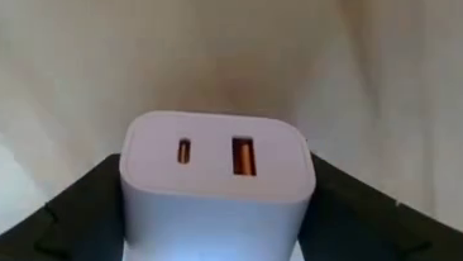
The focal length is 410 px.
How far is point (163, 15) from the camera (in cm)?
9.9
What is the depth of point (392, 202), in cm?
7.5
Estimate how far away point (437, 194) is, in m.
0.125
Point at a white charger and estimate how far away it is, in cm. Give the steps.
Position in the image: (216, 208)
Edge pixels: (124, 204), (303, 218)
Span in pixels = √((303 - 124)² + (218 - 204)²) = 180 px
Actual span ≈ 3.7 cm
Depth = focal length · actual span / span in pixels = 410 · 3.7 / 180 = 8.4 cm
